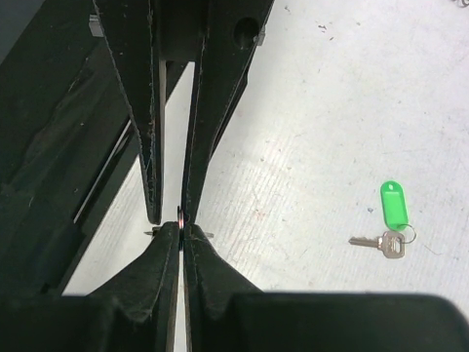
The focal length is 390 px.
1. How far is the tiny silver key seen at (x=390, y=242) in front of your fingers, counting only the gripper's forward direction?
11.1 cm
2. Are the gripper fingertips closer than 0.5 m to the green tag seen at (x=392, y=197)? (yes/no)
yes
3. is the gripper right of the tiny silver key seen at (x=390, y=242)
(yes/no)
no
